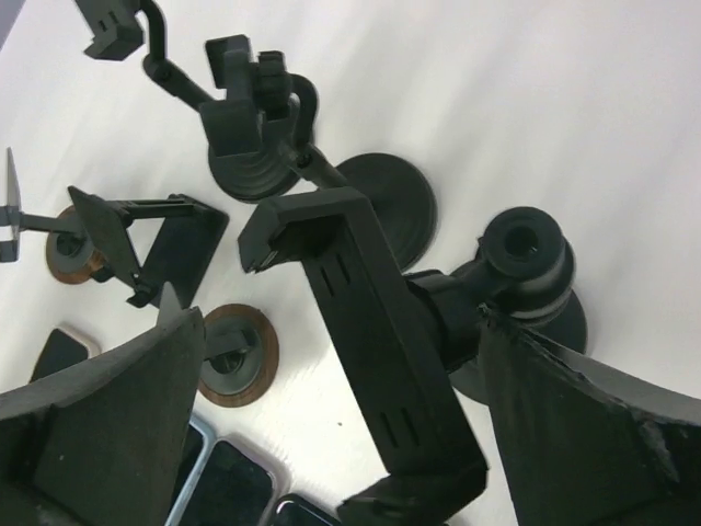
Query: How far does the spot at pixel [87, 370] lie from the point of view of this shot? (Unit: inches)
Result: 3.7 inches.
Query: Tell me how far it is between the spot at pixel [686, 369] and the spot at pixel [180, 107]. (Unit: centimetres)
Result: 51.5 centimetres.
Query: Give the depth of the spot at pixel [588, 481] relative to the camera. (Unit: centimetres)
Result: 8.2 centimetres.
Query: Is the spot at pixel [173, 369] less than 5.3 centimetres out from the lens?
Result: Nope.
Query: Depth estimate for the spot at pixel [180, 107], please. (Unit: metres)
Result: 0.514 metres.
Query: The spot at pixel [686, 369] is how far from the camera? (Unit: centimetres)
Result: 31.6 centimetres.
